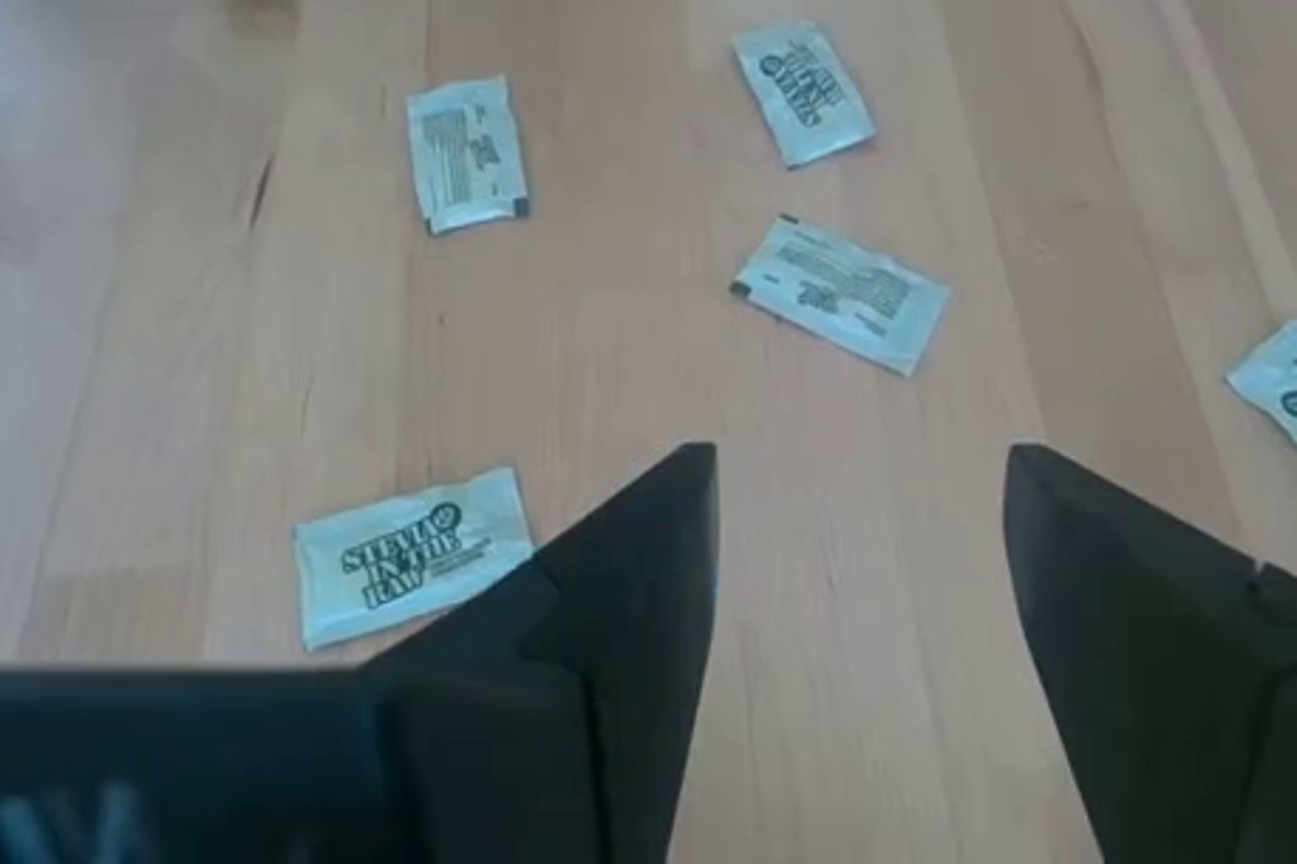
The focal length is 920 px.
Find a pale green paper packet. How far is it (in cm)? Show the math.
Pixel: (403, 556)
Endpoints: (301, 588), (524, 525)
Span in the image = √((524 - 301)² + (588 - 525)²) = 232 px
True span ≈ 6.1 cm
Depth = focal length · true span / span in the image = 920 · 6.1 / 232 = 24.2 cm
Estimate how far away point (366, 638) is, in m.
0.241
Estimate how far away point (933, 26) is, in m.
0.340
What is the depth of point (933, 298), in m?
0.288
